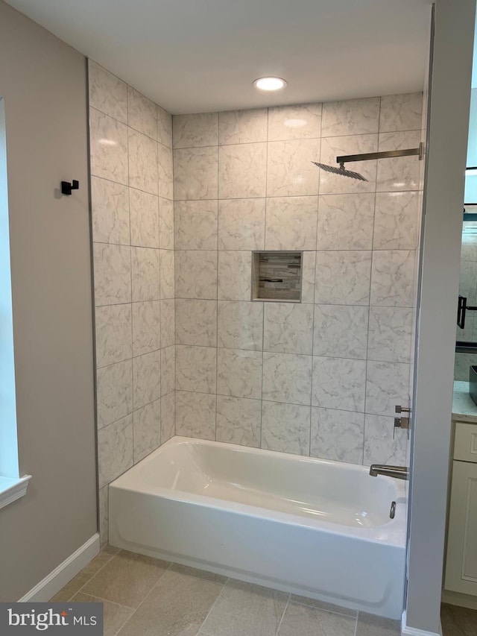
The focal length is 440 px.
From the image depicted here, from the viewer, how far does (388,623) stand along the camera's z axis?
1.98 metres

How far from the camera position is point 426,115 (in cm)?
173

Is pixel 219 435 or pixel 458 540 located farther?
pixel 219 435

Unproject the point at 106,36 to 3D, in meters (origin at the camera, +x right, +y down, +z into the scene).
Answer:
(-0.58, -1.24, 1.91)

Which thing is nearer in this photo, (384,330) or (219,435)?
(384,330)

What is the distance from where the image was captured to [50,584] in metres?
2.04

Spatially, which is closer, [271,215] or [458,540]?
[458,540]

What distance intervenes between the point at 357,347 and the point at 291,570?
1271 mm

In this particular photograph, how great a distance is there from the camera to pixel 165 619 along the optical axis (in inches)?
77.3

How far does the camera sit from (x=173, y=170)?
118 inches

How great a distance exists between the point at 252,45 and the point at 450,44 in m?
0.84

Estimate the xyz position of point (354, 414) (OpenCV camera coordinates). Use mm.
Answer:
(720, 597, 2703)

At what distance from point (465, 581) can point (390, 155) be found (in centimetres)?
206

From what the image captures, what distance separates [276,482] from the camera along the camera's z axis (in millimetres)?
2854

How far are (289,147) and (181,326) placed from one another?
4.55 ft

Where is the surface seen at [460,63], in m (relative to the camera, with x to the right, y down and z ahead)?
(0.78, -0.89, 1.52)

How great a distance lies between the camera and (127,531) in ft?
8.05

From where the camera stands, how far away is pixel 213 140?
2.86 metres

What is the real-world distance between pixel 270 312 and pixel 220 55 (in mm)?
1469

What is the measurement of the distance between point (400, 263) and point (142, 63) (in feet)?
5.74

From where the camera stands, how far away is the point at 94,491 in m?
2.37

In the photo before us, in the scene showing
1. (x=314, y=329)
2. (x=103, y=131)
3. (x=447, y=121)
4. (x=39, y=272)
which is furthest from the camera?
(x=314, y=329)

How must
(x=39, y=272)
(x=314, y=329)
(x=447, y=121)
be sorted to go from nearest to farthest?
(x=447, y=121)
(x=39, y=272)
(x=314, y=329)
